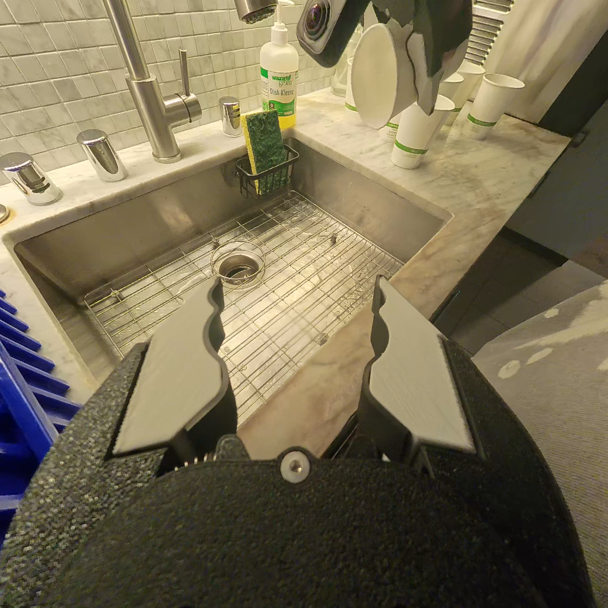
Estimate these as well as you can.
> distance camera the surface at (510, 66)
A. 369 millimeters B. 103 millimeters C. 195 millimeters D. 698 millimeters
D. 698 millimeters
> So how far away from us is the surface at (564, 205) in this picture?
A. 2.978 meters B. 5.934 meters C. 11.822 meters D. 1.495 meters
D. 1.495 meters
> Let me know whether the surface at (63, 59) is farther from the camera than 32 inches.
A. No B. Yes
A. No
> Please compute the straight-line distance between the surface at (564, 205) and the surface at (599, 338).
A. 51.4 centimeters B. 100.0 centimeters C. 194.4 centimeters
C. 194.4 centimeters
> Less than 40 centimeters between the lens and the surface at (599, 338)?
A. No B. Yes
B. Yes
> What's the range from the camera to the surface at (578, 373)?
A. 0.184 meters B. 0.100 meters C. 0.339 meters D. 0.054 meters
A. 0.184 meters
